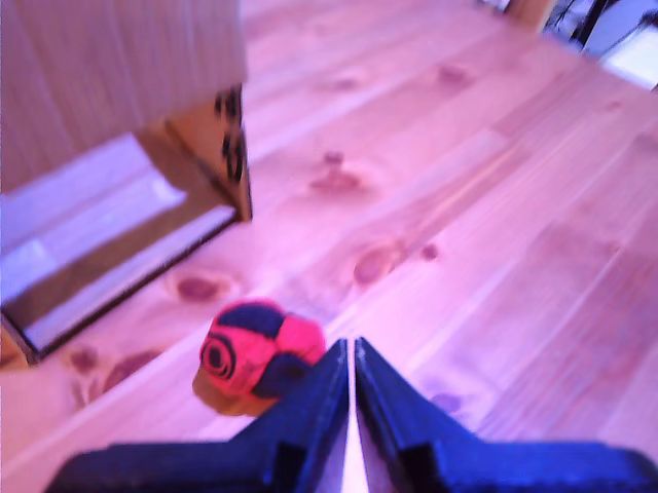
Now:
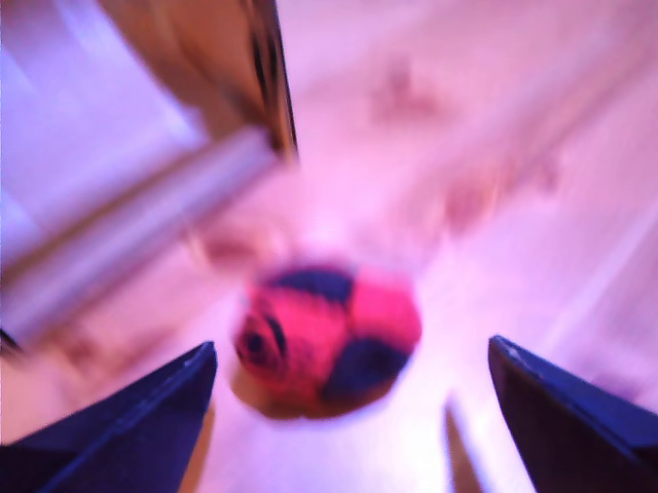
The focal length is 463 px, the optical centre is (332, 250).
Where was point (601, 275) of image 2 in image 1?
[453, 322]
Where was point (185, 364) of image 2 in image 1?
on the gripper
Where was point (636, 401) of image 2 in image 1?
[461, 407]
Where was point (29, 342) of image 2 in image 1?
[42, 347]
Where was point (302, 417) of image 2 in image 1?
[238, 408]
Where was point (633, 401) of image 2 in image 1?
[459, 407]
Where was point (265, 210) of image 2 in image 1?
[225, 258]
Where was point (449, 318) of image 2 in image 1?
hidden
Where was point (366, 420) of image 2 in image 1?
hidden
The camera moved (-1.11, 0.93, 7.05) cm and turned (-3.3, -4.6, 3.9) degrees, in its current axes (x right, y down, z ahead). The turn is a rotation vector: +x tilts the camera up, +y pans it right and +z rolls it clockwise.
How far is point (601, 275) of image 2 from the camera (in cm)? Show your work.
Same point in image 1: (453, 322)
Lens distortion: small
Corrected for the turn = (453, 322) rotated by (3.3, 4.6, -3.9) degrees = (496, 287)
Shift in x = 496 - 601 = -105 px
Pixels from centre = 496 - 332 = 164 px
Depth = (focal length * move right - pixels from centre * move ahead) / shift = (463 * (-1.11) - 164 * 7.05) / (-105) = (-513.93 - 1156.2) / (-105) = -1670.13 / (-105) = 15.9 cm
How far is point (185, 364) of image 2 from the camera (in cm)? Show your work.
Same point in image 1: it moves with the camera, so can't triangulate
Depth by eye: about 11.2 cm
